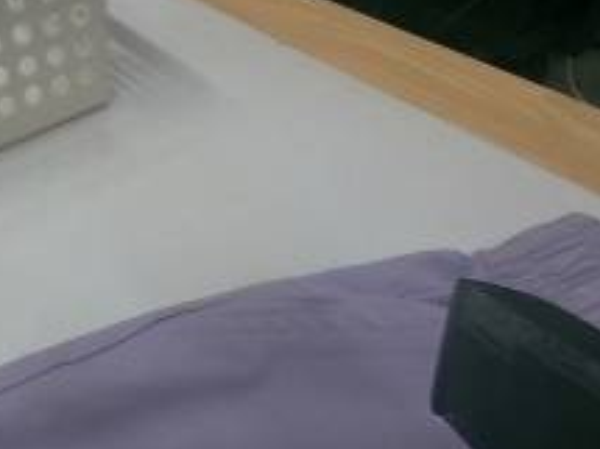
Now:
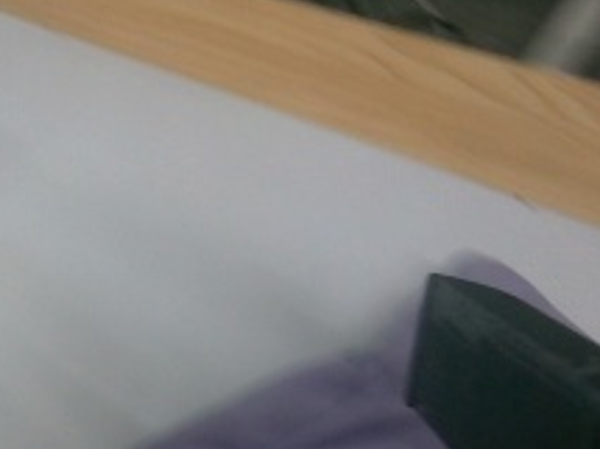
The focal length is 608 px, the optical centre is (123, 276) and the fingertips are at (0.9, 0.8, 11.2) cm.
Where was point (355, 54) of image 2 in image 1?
[524, 106]
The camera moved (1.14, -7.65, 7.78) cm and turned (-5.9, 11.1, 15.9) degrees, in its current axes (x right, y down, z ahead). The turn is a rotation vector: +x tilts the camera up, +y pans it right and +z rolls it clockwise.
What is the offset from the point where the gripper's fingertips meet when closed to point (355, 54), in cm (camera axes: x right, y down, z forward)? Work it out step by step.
Match in image 1: (524, 106)
Lens distortion: small
Without the rotation = (524, 106) rotated by (5.9, -11.1, -15.9) degrees = (322, -28)
Parallax in y = -28 − 54 = -82 px
Pixels from centre = -28 − 276 = -304 px
Depth = (focal length × move down − pixels from centre × move ahead) / parallax = (608 × (-7.65) − (-304) × 7.78) / (-82) = (-4651.2 − (-2365.12)) / (-82) = -2286.08 / (-82) = 27.9 cm
Right of the camera ≈ 10.7 cm
Down from the camera ≈ -10.3 cm
Offset = (right, down, depth) − fingertips = (10.7, -10.3, 27.9) − (0.9, 0.8, 11.2) = (9.8, -11.1, 16.7) cm
Between the fingers? no
